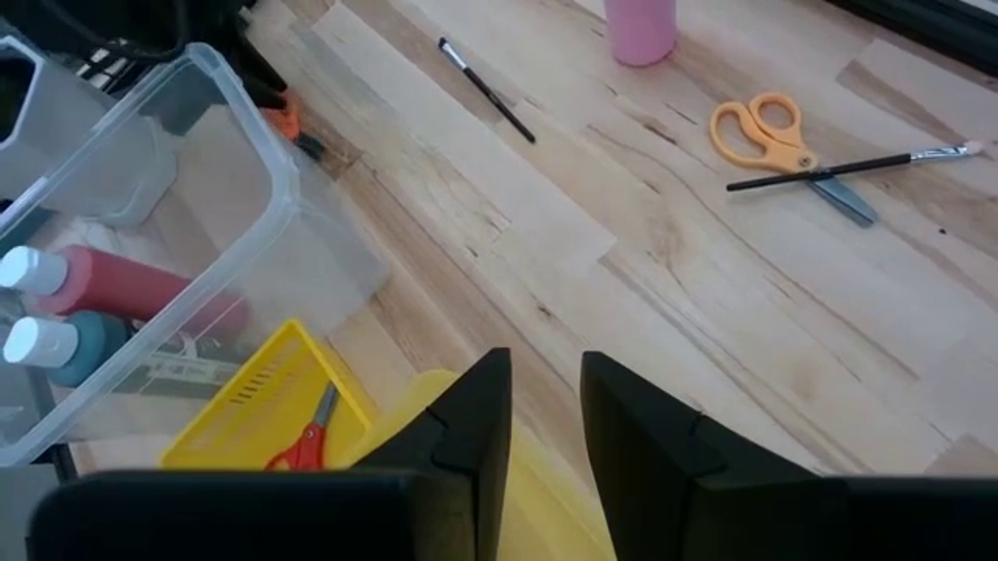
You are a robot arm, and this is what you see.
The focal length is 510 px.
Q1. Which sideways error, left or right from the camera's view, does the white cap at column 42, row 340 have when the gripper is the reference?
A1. Left

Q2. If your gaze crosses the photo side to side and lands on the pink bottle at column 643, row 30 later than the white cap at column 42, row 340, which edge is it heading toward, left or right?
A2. Right

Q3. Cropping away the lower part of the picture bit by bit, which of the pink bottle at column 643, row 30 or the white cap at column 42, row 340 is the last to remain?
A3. The pink bottle

